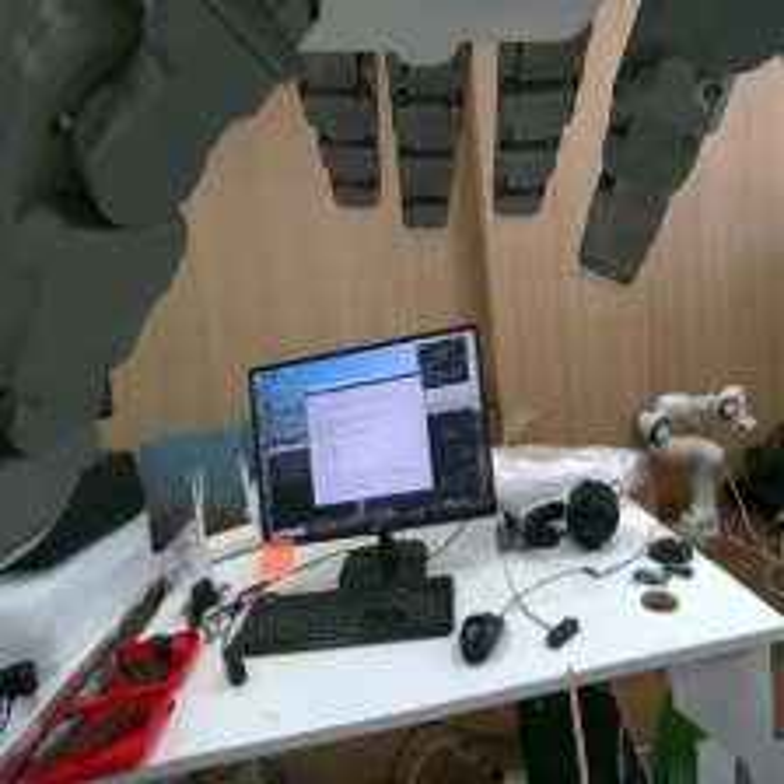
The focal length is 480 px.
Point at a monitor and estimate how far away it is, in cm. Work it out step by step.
Pixel: (383, 439)
Edges: (260, 471), (486, 448)
Apparent size = sqrt((486 - 260)**2 + (471 - 448)**2) = 227 px
Actual size ~ 52.1 cm
Depth = focal length * actual size / apparent size = 480 * 52.1 / 227 = 110.2 cm
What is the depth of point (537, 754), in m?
0.957
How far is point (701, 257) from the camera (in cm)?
273.3
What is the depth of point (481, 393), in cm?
106.0
